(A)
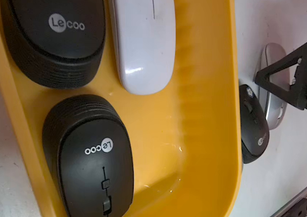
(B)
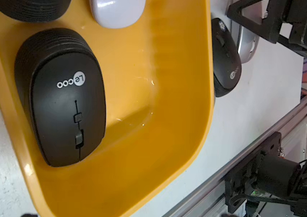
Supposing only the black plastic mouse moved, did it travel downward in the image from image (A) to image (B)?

No

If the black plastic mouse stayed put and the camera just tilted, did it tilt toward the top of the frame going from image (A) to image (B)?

No

